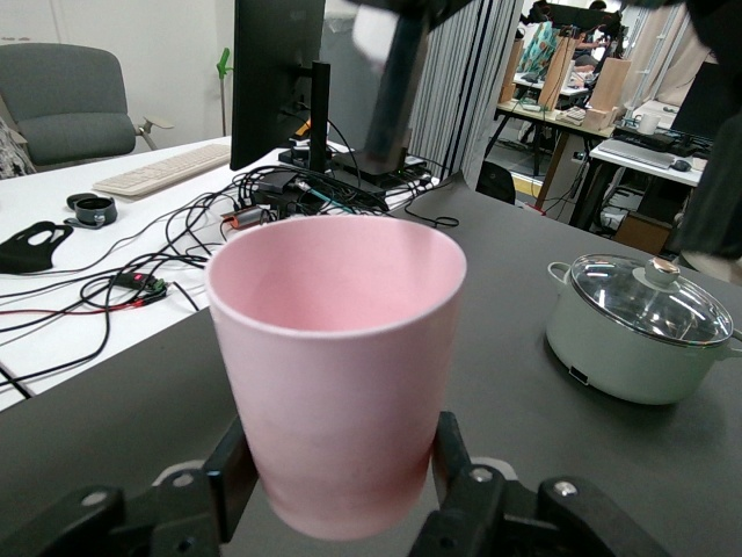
the pink cup located at (336, 308) grasp width (cm) ... 5.7
the pink cup located at (336, 308) max extent (cm) ... 9.6
the pink cup located at (336, 308) depth value (cm) ... 15.7
